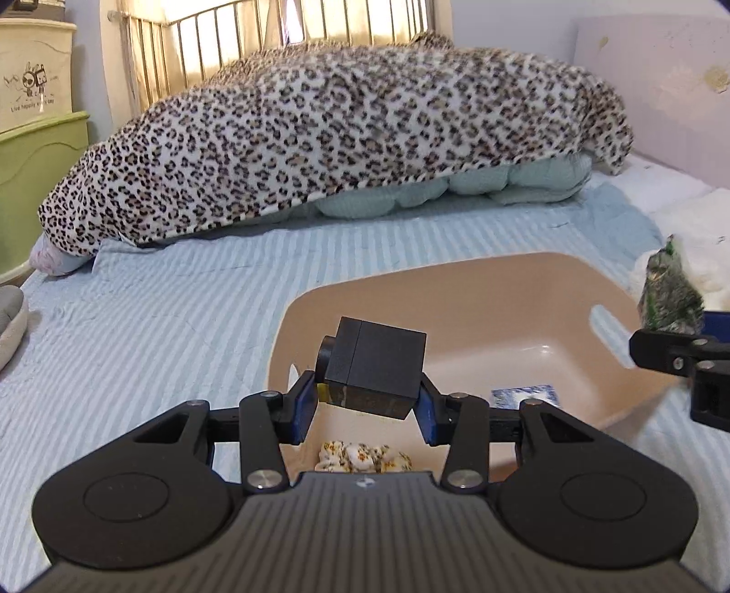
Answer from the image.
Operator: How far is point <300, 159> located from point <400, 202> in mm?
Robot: 230 mm
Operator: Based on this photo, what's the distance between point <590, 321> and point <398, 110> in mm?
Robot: 495 mm
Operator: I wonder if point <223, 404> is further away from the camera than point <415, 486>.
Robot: yep
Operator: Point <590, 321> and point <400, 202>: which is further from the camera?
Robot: point <400, 202>
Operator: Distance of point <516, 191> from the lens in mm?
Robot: 719 mm
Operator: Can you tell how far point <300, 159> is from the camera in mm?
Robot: 609 mm
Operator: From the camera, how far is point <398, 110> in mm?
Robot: 567 mm
